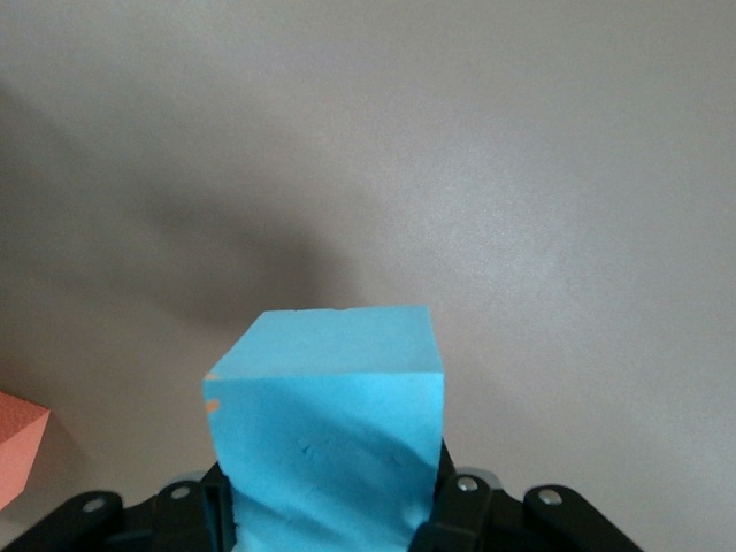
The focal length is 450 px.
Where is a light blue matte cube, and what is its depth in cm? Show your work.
Position in the image: (323, 399)
Edge pixels: (211, 428), (441, 428)
Size in the image = 441 - 211 = 230 px
Physical size ≈ 5.9 cm
Distance = focal length × physical size / size in the image = 450 × 5.9 / 230 = 11.5 cm
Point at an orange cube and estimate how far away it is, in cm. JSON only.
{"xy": [24, 419], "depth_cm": 26.2}
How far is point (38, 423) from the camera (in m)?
0.27
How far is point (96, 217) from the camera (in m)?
0.26
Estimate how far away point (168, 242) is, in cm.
25.9
